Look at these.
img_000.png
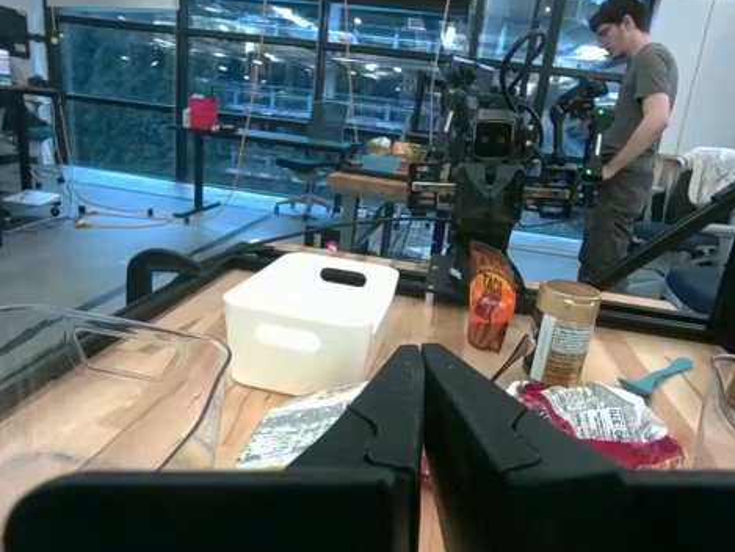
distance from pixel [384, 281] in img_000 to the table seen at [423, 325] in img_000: 0.10 m.
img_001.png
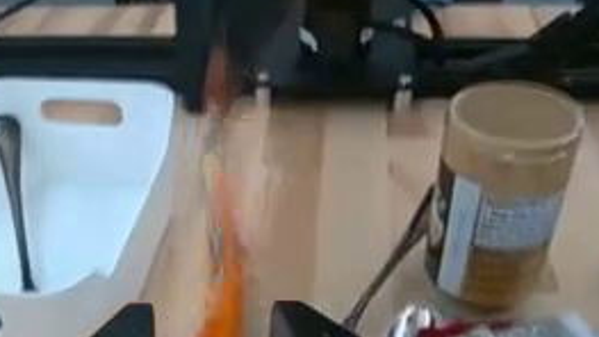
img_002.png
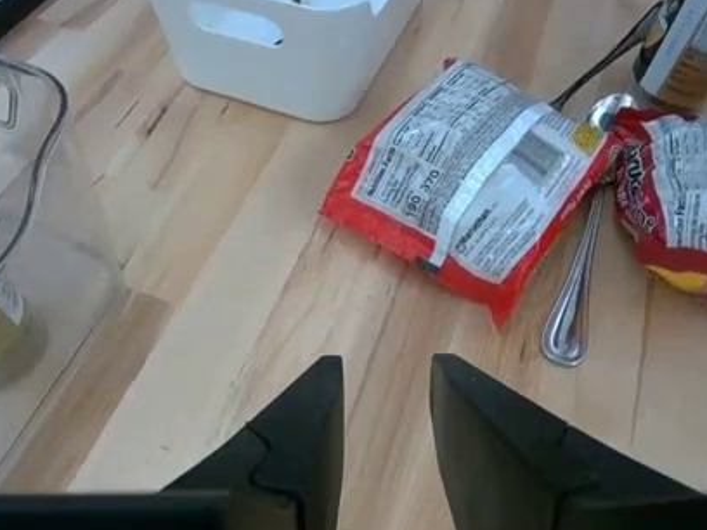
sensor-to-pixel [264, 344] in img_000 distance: 0.45 m.
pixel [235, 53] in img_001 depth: 0.17 m.
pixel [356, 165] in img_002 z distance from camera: 0.30 m.
